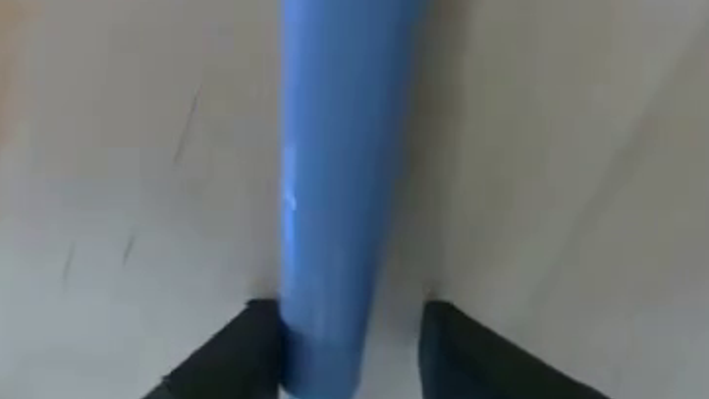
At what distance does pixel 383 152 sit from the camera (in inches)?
3.44

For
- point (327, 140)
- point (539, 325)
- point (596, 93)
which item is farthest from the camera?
point (539, 325)

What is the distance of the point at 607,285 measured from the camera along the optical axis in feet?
0.400

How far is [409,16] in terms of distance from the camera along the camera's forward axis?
8.1 cm

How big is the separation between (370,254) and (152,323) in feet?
0.155

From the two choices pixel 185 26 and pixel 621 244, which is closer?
pixel 185 26

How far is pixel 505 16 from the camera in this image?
0.097 metres

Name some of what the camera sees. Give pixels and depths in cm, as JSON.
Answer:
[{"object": "blue handle", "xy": [346, 101], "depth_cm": 8.2}]

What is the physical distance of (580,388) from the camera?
0.248 feet

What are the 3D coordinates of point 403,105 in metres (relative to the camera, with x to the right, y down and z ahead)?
(0.006, -0.013, 0.088)

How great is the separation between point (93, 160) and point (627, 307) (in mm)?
101

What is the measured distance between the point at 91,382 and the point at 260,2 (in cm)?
7.9

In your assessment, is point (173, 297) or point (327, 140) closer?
point (327, 140)

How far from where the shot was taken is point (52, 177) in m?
0.100

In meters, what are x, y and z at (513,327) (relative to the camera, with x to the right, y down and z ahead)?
(0.030, 0.025, 0.124)

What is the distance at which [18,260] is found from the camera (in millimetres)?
106

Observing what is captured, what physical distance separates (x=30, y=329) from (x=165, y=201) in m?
0.038

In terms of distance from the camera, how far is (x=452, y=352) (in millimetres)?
88
